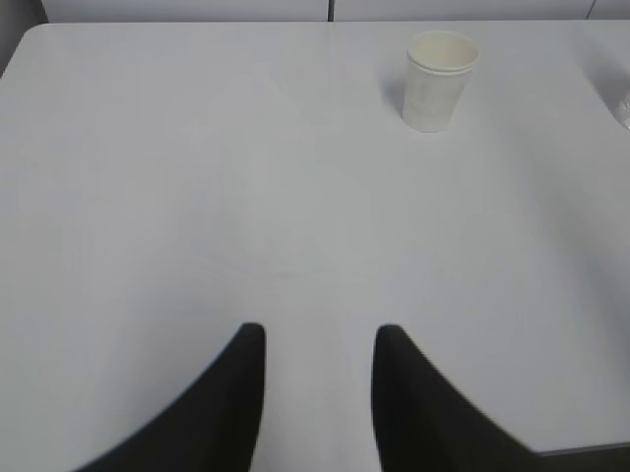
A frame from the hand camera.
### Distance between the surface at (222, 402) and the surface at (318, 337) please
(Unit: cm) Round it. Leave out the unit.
26

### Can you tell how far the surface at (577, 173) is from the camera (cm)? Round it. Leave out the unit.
45

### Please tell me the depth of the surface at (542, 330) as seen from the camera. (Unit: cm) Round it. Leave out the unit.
34

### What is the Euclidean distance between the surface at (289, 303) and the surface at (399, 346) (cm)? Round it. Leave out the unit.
26

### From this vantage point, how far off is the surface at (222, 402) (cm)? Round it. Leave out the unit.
8

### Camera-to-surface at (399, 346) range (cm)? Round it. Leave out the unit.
10

